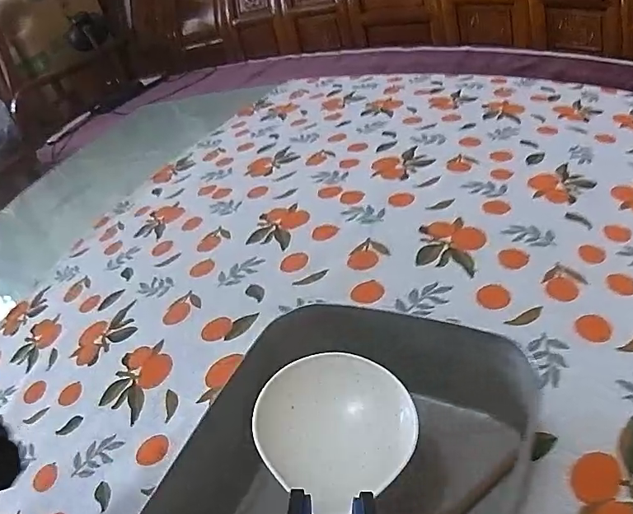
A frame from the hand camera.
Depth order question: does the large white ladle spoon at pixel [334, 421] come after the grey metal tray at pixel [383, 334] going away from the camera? Nope.
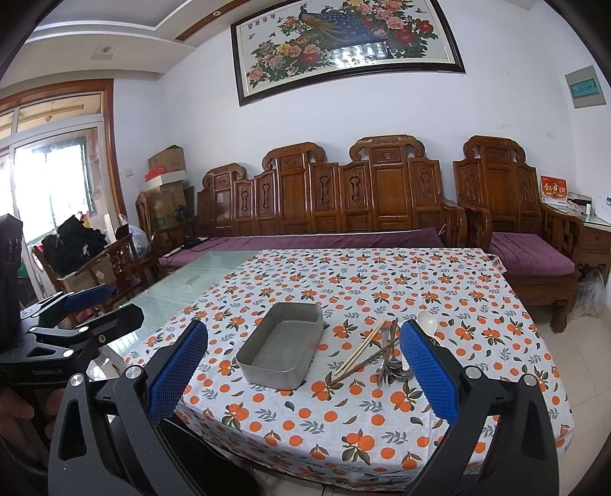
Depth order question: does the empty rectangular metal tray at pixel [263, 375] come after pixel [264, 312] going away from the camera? Nope.
